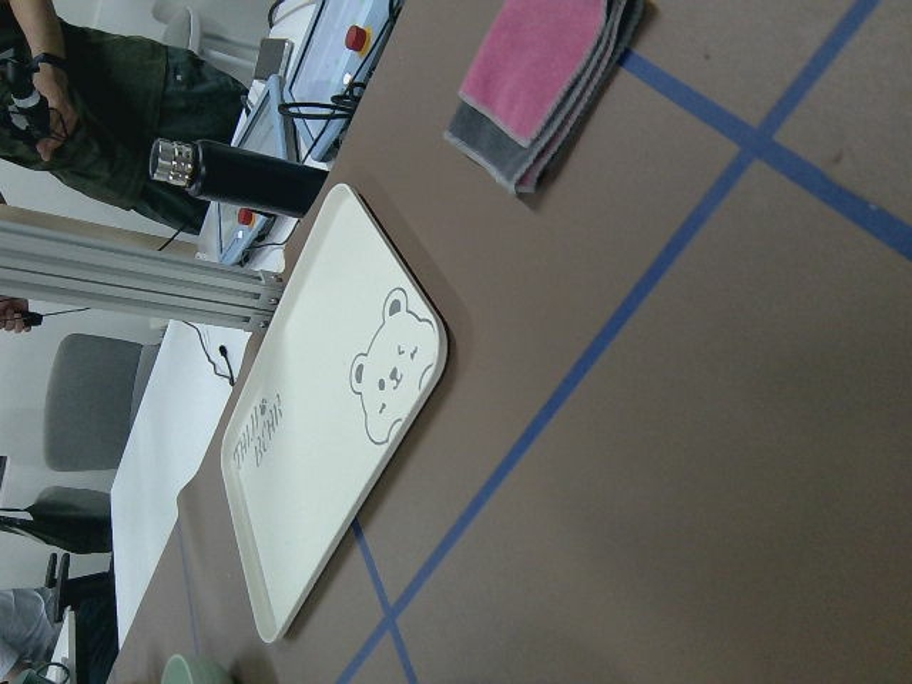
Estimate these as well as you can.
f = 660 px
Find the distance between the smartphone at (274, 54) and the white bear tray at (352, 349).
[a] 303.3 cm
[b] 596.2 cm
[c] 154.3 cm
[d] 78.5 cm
[d] 78.5 cm

